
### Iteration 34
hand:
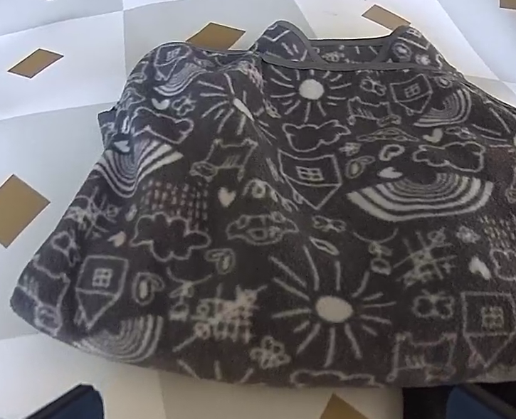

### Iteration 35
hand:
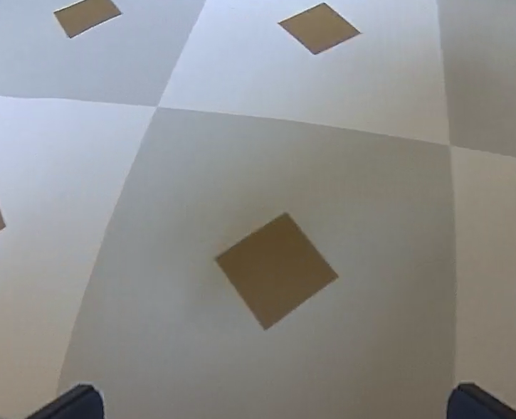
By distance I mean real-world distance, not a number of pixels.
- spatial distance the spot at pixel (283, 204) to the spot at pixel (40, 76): 18.5 cm
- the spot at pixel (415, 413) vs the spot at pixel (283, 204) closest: the spot at pixel (415, 413)
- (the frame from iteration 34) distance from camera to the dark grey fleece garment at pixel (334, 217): 27.6 cm
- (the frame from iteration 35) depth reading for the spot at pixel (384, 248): 24.3 cm
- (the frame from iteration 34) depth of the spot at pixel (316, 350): 22.0 cm
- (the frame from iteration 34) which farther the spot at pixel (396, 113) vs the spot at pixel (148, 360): the spot at pixel (396, 113)
